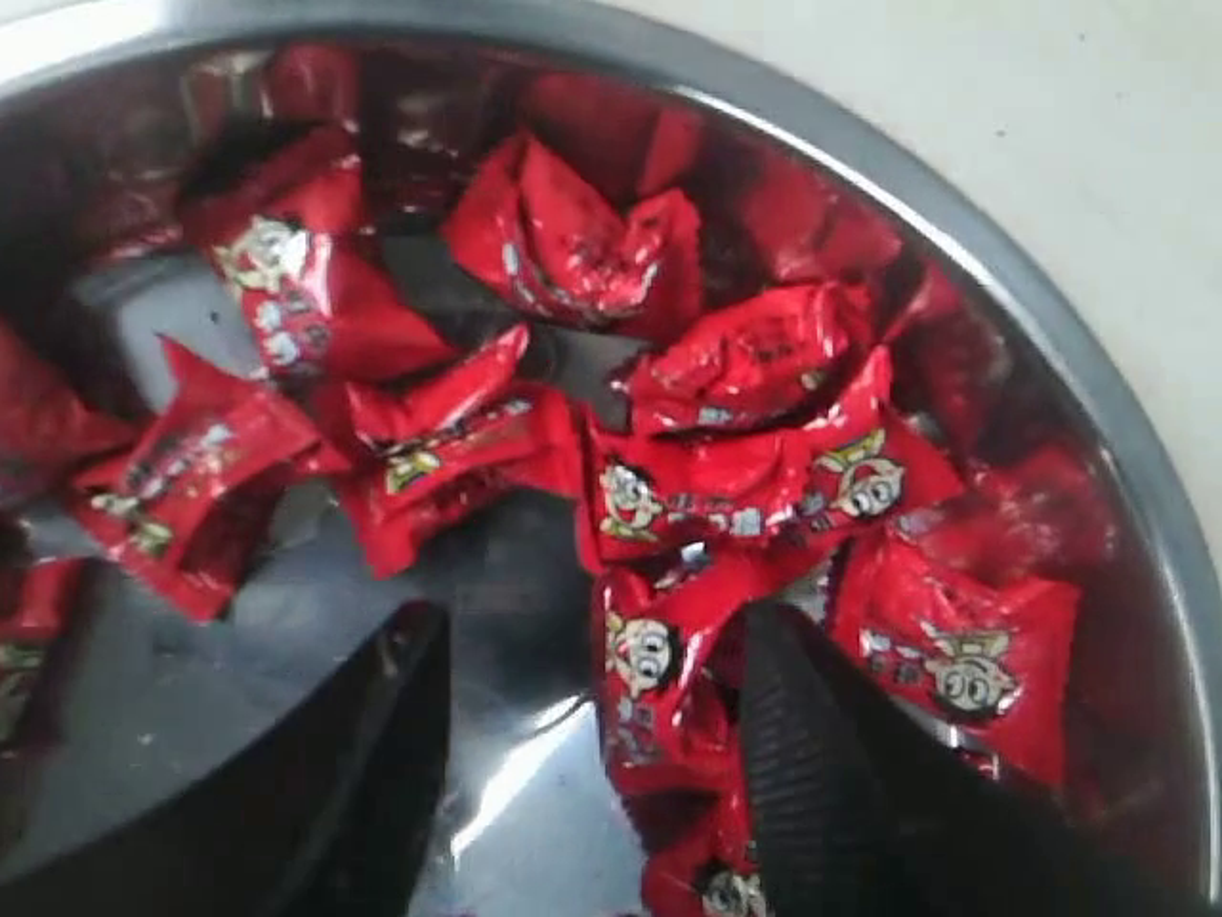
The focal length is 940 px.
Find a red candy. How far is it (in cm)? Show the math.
Location: (531, 230)
Edges: (462, 200), (700, 288)
Size in pixels = sqrt((700 - 462)^2 + (288 - 200)^2) = 254 px
Physical size: about 3.7 cm
Distance from the camera = focal length * physical size / size in pixels = 940 * 3.7 / 254 = 13.7 cm
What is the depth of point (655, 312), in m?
0.140
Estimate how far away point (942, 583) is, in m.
0.149
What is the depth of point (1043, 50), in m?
0.168
